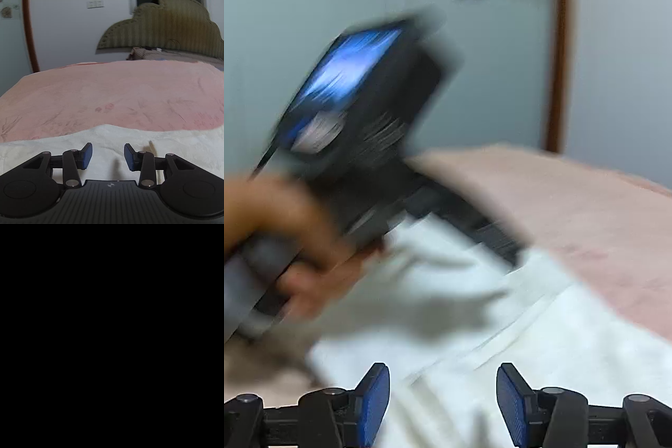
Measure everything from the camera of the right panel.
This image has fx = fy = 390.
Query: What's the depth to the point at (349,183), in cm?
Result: 20.0
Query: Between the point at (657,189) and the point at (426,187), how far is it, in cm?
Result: 64.6
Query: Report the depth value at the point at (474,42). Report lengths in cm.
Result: 137.5
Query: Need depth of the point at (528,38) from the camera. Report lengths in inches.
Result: 61.5
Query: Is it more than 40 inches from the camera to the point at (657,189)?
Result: no
